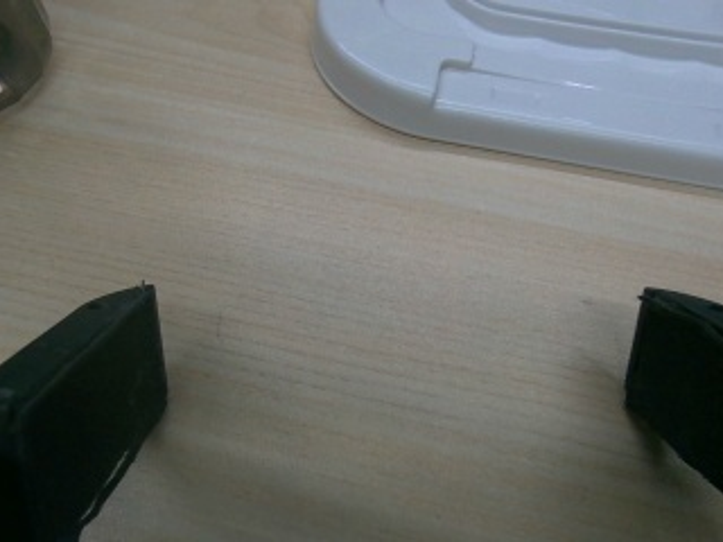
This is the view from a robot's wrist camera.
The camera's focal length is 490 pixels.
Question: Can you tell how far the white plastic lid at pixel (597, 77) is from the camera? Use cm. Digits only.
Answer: 12.8

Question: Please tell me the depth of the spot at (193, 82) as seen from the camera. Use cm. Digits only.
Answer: 13.5

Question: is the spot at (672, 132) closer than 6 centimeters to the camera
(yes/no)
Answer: No

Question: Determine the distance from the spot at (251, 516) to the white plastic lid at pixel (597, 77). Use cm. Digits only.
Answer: 13.1

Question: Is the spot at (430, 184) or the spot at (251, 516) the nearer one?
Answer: spot at (251, 516)

